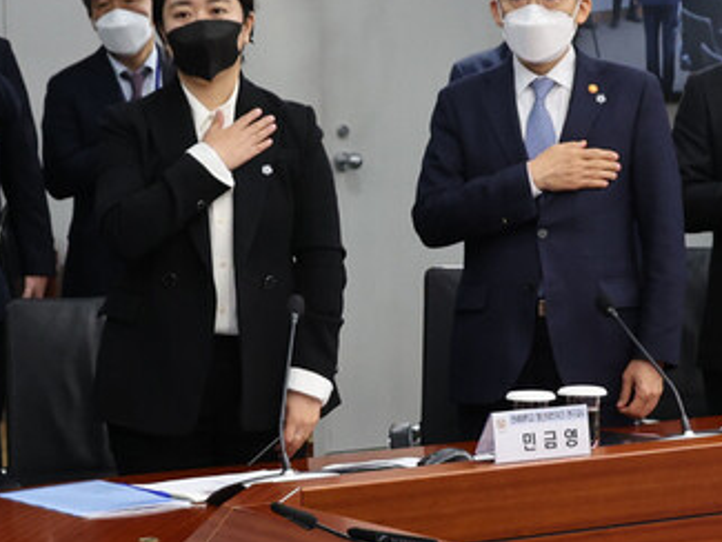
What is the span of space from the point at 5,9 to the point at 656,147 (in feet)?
9.51

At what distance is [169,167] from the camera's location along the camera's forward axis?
369cm

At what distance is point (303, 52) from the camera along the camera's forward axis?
698 cm

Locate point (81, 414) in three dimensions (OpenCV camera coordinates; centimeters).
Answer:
(-49, 25, 387)

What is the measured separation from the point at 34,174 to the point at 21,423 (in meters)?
1.66

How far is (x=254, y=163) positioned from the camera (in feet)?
12.3

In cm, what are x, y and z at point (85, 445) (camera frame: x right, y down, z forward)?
(-49, 31, 388)

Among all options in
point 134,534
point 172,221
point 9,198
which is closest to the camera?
point 134,534

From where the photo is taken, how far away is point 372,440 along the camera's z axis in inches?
288

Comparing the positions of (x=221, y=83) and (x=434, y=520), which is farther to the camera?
(x=221, y=83)

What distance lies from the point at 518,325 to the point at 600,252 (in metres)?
0.20

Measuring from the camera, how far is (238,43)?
379 centimetres

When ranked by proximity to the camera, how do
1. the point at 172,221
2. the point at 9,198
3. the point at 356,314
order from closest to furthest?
1. the point at 172,221
2. the point at 9,198
3. the point at 356,314

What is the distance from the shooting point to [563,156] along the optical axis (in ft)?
12.9

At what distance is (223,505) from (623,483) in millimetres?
619

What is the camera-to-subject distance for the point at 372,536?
6.86ft

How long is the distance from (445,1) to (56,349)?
3.80 metres

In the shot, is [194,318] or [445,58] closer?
[194,318]

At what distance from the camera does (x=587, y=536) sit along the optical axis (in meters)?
3.24

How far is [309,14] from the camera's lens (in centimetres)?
697

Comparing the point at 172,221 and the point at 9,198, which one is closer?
the point at 172,221

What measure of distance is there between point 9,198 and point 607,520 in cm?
255

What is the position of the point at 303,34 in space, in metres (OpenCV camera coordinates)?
(-0.18, -0.75, 6.96)
